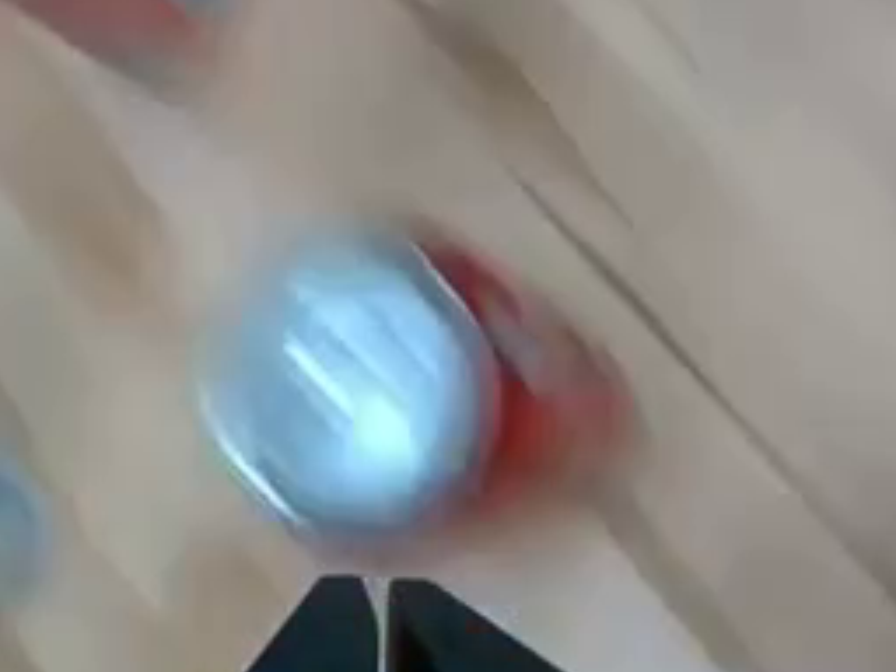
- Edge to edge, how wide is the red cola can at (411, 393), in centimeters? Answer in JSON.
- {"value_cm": 6.3}
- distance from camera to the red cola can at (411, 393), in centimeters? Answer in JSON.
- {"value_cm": 20.1}
